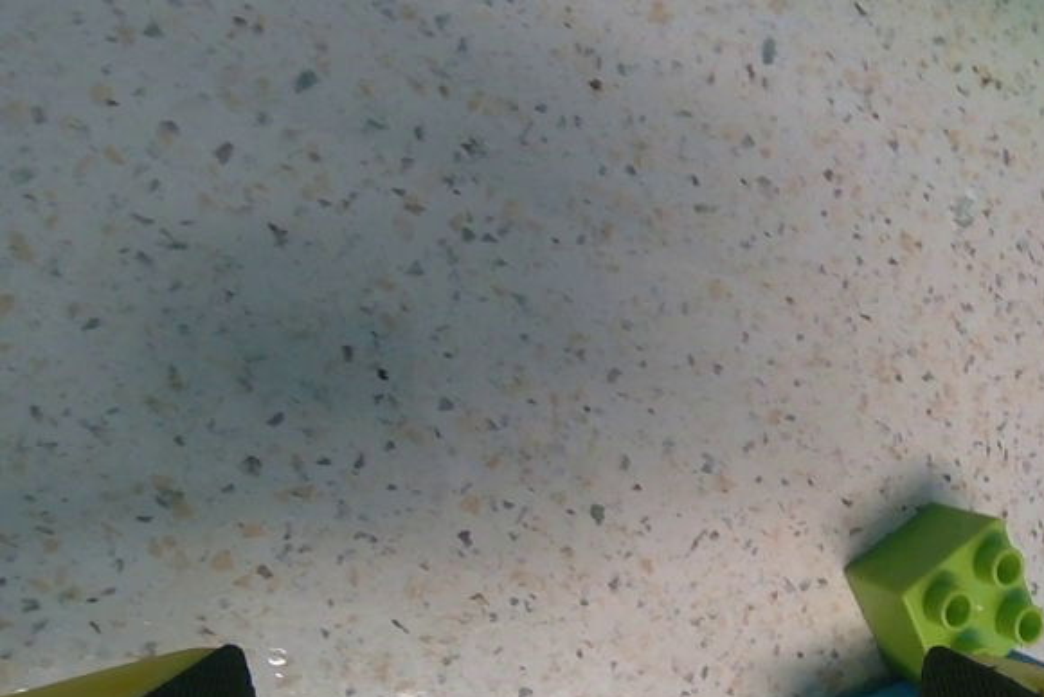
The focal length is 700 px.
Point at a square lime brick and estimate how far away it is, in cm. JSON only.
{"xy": [942, 580], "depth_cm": 15.4}
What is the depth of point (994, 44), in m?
0.169
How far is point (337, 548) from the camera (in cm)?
13.0
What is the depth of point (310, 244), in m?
0.124
